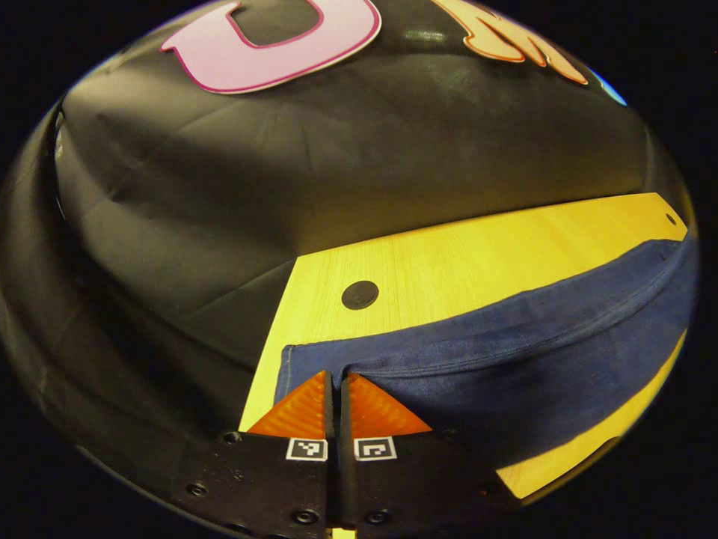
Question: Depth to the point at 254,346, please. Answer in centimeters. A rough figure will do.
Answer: 54cm

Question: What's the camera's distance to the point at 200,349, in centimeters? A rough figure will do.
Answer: 44cm

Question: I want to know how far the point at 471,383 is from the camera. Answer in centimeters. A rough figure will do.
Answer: 16cm

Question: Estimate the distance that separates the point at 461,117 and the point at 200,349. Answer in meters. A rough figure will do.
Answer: 0.71m

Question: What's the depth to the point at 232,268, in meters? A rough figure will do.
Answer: 0.42m

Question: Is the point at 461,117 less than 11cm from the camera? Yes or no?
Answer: no

